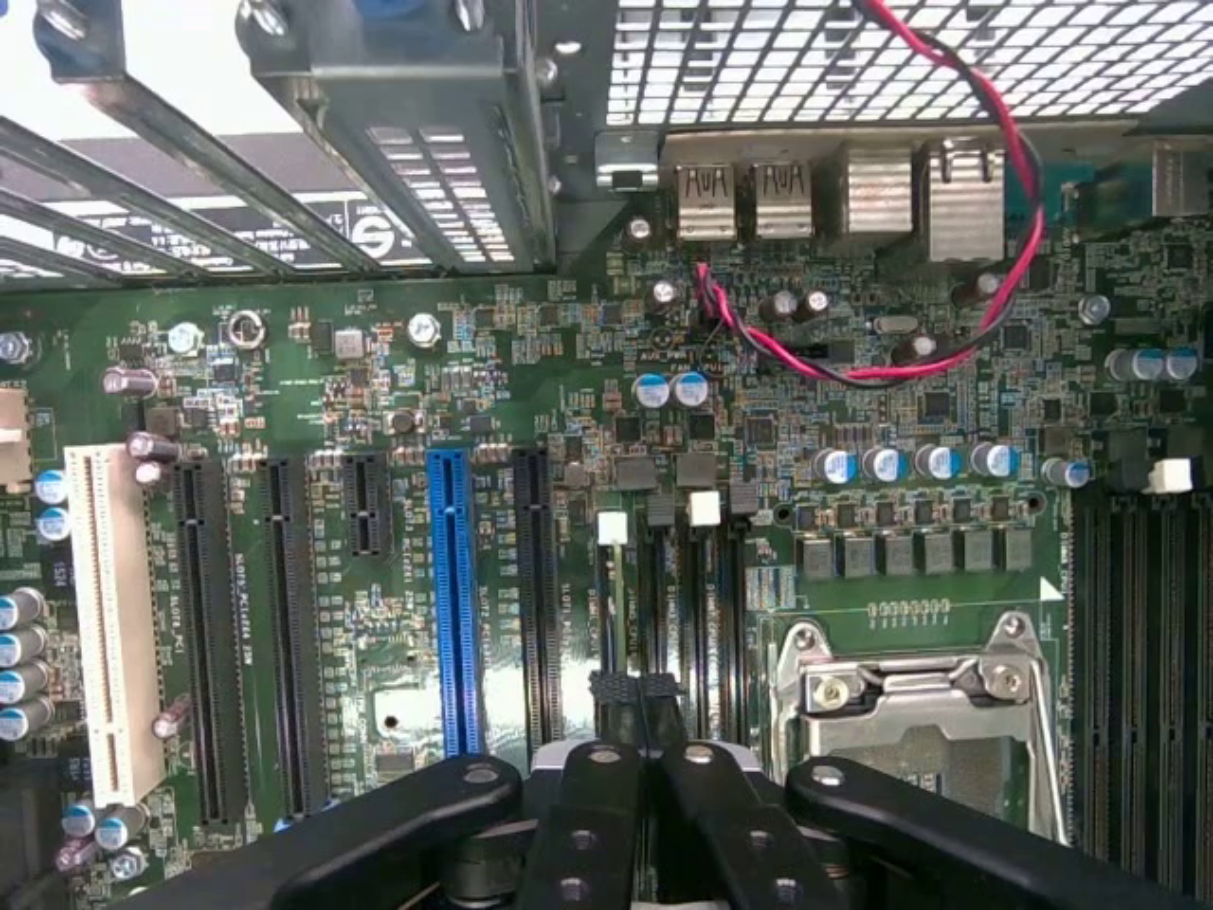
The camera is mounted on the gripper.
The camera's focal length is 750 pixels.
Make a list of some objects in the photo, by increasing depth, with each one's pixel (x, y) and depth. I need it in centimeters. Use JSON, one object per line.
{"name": "cylindrical capacitor", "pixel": [116, 380], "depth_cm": 17.3}
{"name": "white expansion slot", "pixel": [114, 600], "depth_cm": 17.4}
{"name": "cylindrical capacitor", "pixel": [690, 389], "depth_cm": 18.1}
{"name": "cylindrical capacitor", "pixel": [651, 391], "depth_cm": 18.1}
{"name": "blue expansion slot", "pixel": [448, 471], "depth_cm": 18.2}
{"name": "black memory slot", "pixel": [535, 526], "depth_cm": 18.3}
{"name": "cylindrical capacitor", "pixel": [118, 827], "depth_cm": 18.3}
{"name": "black memory slot", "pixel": [211, 639], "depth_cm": 18.4}
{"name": "cylindrical capacitor", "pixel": [838, 467], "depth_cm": 18.4}
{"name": "cylindrical capacitor", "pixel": [882, 465], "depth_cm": 18.4}
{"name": "cylindrical capacitor", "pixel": [933, 461], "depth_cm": 18.5}
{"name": "cylindrical capacitor", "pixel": [1181, 364], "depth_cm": 18.6}
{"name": "cylindrical capacitor", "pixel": [986, 457], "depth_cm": 18.6}
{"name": "black expansion slot", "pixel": [302, 744], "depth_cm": 18.7}
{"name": "cylindrical capacitor", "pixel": [1124, 364], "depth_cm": 18.8}
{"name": "cylindrical capacitor", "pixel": [1060, 473], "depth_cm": 18.9}

